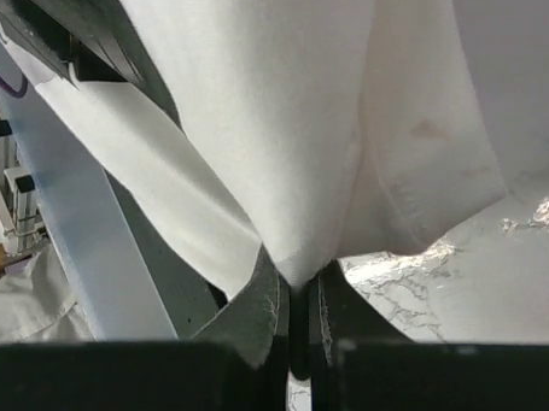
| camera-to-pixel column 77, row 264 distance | 76.3 cm |
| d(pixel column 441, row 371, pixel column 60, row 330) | 125.8 cm |
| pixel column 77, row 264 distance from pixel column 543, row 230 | 73.4 cm |
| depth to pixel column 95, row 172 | 52.3 cm |
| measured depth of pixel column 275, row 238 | 11.1 cm |
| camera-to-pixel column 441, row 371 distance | 3.2 cm |
